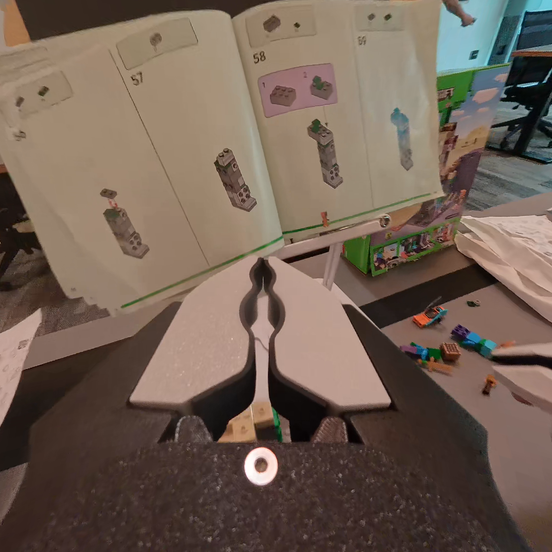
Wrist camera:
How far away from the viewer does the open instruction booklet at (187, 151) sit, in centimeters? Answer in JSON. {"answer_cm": 19.7}
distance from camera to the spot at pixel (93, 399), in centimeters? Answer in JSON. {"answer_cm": 6.1}
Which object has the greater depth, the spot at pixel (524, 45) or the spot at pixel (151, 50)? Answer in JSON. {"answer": "spot at pixel (524, 45)"}
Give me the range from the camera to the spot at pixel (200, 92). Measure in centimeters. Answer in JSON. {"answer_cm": 19.4}
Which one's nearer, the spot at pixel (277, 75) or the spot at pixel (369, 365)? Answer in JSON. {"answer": "spot at pixel (369, 365)"}
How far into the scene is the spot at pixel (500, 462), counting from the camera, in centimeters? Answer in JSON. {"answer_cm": 26.1}
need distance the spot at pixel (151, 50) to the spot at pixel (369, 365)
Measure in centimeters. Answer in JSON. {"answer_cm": 23.9}
